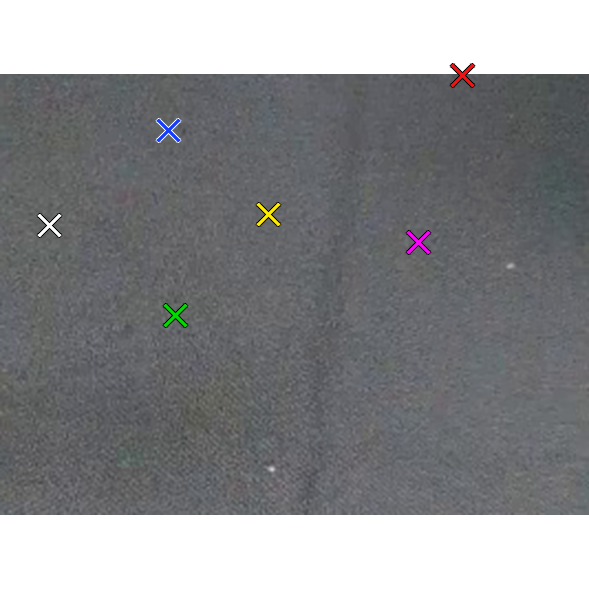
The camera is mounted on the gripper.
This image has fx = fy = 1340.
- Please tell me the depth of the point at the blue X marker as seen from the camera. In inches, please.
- approx. 10.4 in
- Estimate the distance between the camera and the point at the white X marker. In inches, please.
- approx. 9.9 in
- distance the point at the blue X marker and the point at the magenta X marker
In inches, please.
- approx. 2.1 in
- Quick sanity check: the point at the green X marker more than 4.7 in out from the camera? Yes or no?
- yes
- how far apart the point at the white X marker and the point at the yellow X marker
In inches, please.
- approx. 1.6 in
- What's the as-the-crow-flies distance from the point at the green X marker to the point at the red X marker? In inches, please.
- approx. 3.3 in
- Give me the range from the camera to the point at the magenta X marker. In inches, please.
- approx. 10.1 in
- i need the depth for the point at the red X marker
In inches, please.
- approx. 11.0 in
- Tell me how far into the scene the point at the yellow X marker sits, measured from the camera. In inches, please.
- approx. 10.1 in
